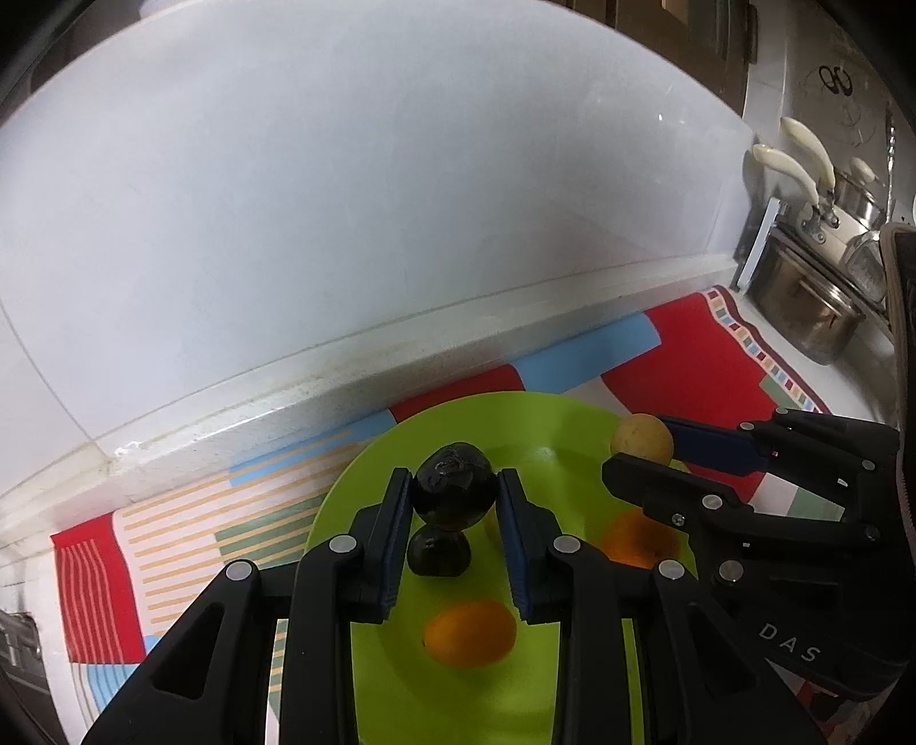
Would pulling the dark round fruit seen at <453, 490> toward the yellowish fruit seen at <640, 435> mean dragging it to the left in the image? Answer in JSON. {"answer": "no"}
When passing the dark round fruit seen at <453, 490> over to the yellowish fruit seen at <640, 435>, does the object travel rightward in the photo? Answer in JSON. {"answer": "yes"}
